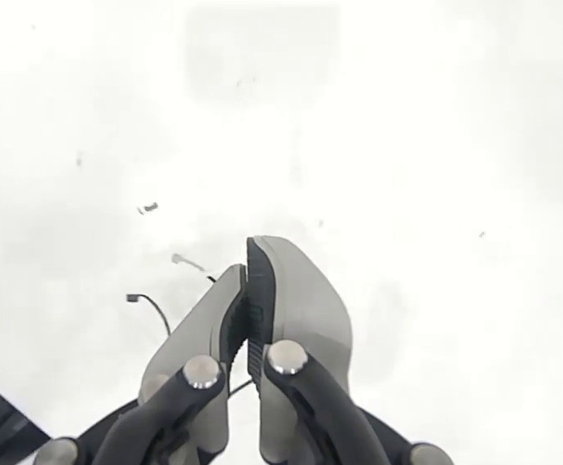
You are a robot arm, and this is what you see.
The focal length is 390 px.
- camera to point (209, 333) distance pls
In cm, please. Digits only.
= 9.7
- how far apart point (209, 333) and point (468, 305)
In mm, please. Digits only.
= 159
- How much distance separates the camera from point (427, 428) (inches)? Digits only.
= 9.4
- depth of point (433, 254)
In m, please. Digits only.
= 0.199
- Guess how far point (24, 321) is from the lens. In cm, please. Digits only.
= 23.2
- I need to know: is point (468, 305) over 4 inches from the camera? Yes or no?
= Yes.
